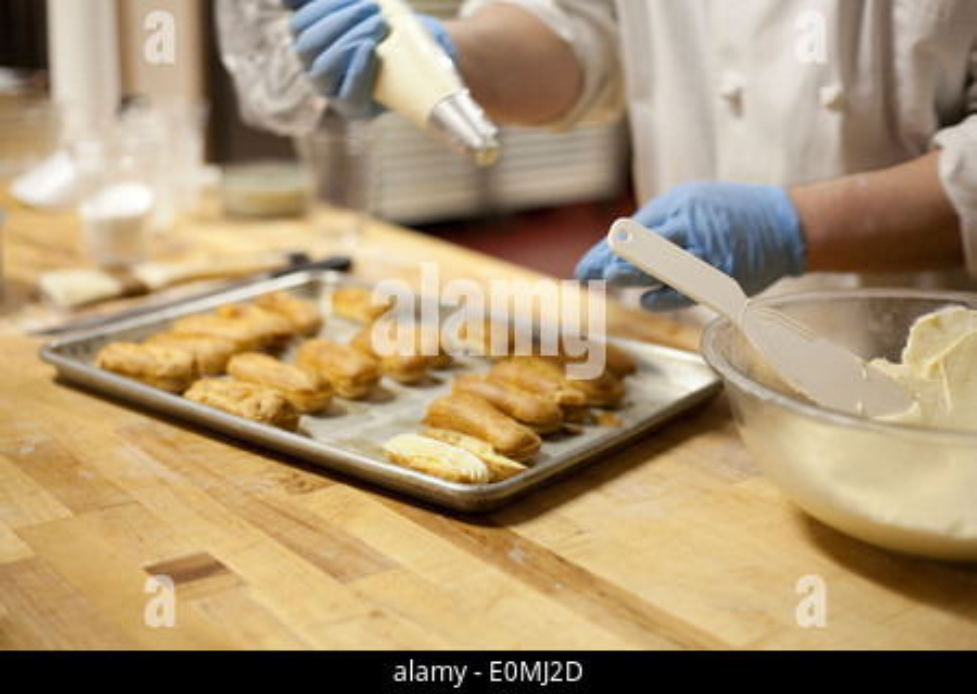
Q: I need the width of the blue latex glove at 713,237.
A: ~0.10 m
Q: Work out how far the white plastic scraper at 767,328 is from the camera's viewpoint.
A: ~1.16 m
